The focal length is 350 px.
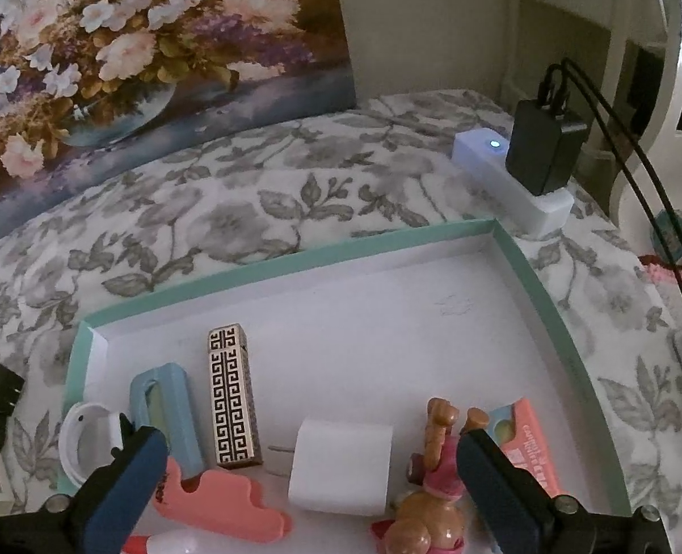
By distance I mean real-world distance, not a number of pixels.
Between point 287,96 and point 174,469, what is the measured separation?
0.377 meters

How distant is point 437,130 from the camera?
0.343 metres

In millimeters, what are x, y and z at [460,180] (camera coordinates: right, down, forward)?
(103, -85, 283)

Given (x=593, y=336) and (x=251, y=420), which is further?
(x=593, y=336)

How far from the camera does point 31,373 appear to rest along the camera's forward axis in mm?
198

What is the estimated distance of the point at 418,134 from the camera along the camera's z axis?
0.338 m

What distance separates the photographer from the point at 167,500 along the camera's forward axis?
12.4 centimetres

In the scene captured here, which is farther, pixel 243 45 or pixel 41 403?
pixel 243 45

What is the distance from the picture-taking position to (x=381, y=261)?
8.61 inches

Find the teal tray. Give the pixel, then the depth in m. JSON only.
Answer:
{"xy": [552, 313], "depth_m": 0.170}

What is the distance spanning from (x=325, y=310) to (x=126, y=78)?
35.3 centimetres

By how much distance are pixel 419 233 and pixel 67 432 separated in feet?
0.783

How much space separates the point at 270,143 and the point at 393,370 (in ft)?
0.898

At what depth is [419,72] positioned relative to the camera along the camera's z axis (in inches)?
16.81

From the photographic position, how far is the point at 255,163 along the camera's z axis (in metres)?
0.326

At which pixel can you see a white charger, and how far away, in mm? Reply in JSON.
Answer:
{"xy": [340, 466], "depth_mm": 129}

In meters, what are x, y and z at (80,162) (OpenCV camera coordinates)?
(-0.325, -0.163, 0.340)

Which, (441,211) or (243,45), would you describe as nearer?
(441,211)

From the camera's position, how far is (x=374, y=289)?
216 millimetres
